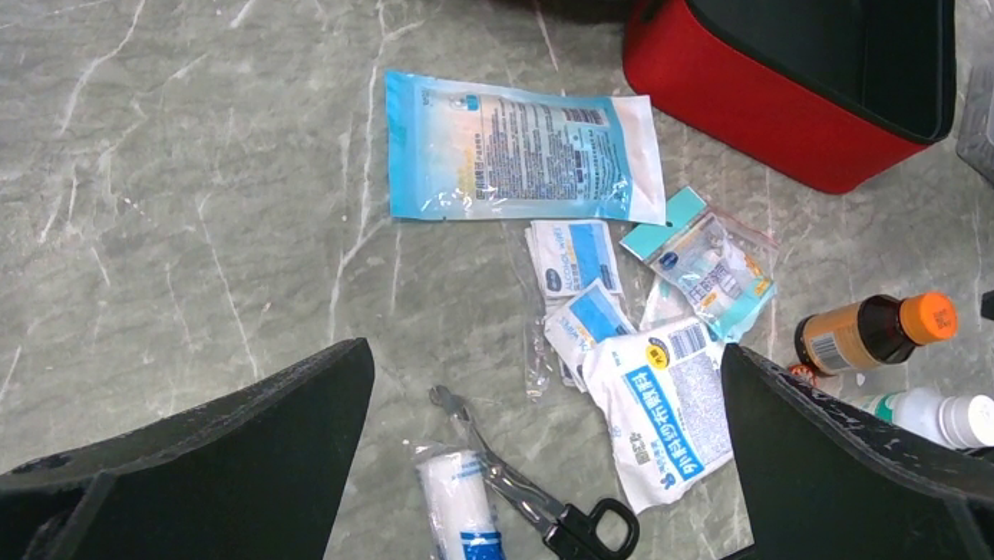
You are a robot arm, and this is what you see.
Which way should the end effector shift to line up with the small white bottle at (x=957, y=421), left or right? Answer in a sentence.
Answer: Horizontally, the small white bottle at (x=957, y=421) is offset from the gripper to the right.
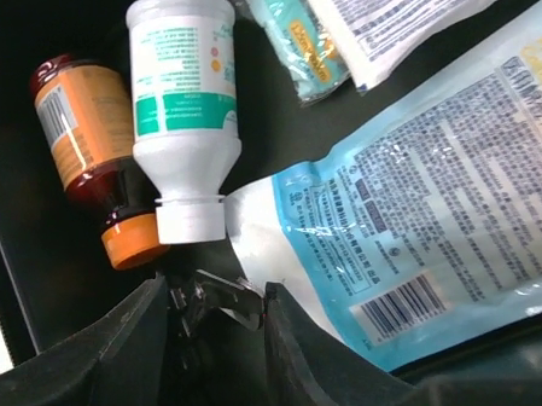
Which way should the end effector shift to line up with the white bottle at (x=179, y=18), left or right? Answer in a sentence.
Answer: Horizontally, the white bottle at (x=179, y=18) is offset from the gripper to the left.
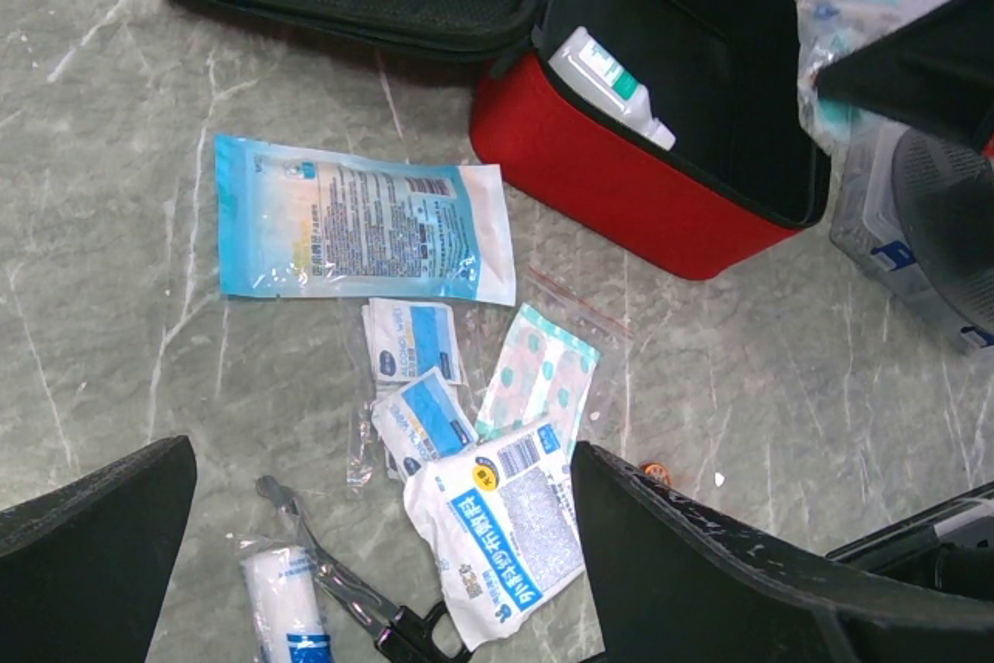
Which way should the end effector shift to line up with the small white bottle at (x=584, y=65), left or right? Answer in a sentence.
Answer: Horizontally, the small white bottle at (x=584, y=65) is offset from the gripper to the right.
